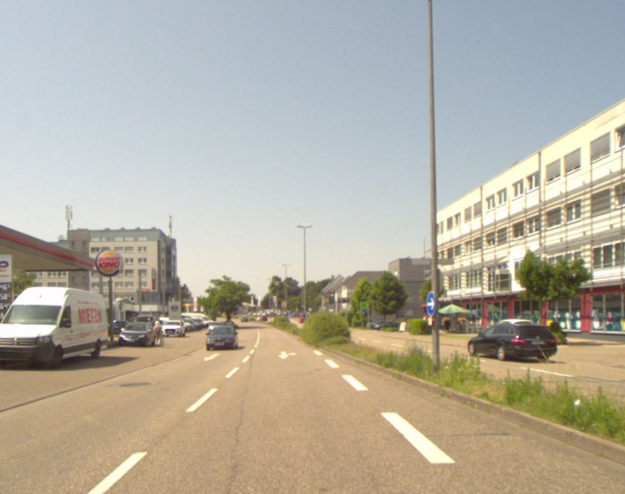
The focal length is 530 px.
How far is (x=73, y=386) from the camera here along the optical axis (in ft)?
44.0

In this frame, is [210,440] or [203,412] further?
[203,412]

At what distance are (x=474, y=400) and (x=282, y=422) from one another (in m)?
3.43

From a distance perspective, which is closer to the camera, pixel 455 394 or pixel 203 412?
pixel 203 412

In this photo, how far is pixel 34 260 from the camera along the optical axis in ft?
100

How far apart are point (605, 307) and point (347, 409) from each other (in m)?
30.2

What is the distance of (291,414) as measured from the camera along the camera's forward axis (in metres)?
9.06

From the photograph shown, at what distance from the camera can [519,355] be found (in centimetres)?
1970

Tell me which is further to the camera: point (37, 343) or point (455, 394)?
point (37, 343)

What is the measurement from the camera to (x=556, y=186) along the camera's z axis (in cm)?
4073

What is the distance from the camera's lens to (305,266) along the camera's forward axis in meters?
50.1

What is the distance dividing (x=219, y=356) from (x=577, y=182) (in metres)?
27.4

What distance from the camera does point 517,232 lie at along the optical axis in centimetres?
4611

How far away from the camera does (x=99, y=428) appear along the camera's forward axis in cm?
808

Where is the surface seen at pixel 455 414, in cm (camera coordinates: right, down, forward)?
(238, 284, 884)

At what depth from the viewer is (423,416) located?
866cm

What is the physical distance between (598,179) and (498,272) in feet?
44.8

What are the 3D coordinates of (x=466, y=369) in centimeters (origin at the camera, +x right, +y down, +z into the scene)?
(350, 284, 1218)

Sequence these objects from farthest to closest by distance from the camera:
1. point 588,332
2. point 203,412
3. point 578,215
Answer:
point 578,215
point 588,332
point 203,412

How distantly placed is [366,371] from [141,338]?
62.7ft

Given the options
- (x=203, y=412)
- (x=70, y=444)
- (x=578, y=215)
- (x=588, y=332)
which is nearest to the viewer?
(x=70, y=444)

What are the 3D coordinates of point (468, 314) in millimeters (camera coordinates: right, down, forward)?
(16009, 7275, 56230)

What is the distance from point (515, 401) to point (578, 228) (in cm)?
3315
